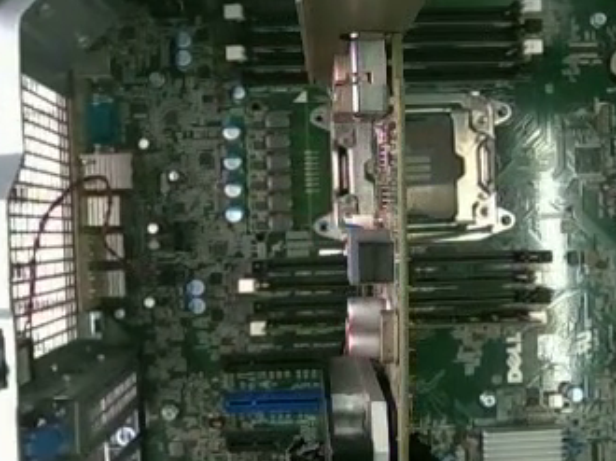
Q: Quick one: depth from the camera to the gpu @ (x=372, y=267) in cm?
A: 14.6 cm
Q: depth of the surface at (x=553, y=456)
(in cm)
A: 37.4 cm
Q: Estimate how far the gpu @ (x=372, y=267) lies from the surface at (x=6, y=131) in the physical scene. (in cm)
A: 15.4 cm
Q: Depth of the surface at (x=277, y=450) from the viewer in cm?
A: 37.8 cm
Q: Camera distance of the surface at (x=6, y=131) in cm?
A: 24.4 cm
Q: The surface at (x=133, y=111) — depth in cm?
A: 38.0 cm
